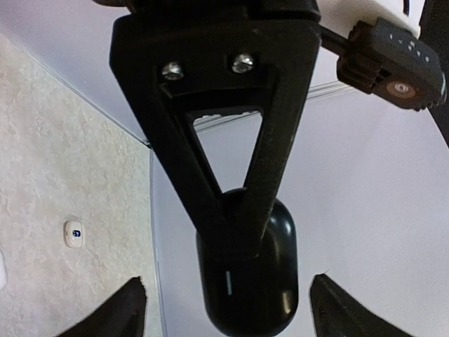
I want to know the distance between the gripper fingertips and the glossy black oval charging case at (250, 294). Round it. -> 0.02 m
